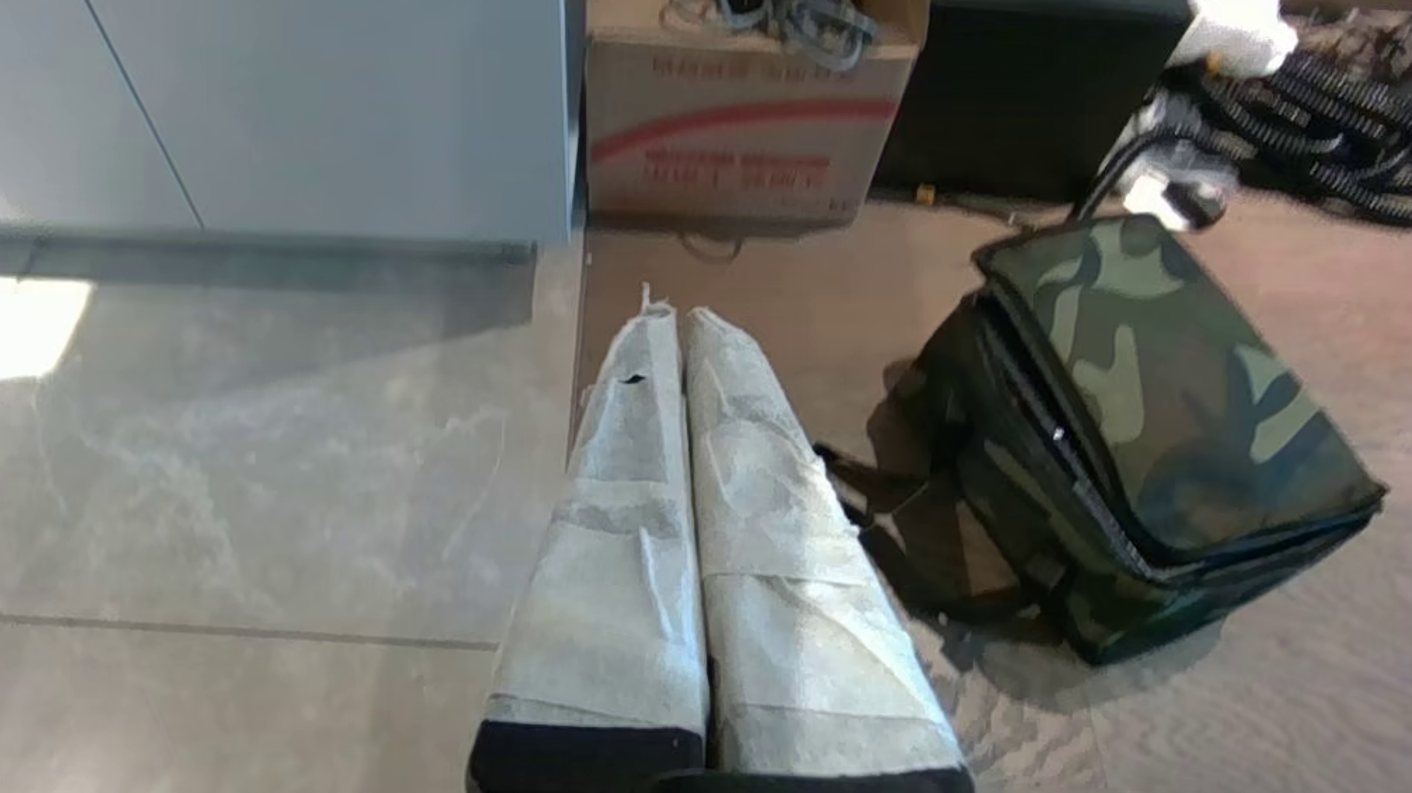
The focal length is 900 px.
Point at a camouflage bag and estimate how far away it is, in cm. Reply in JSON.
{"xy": [1161, 475], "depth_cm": 64.5}
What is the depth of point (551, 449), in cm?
82.2
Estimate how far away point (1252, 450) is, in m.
0.65
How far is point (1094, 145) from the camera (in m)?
0.93
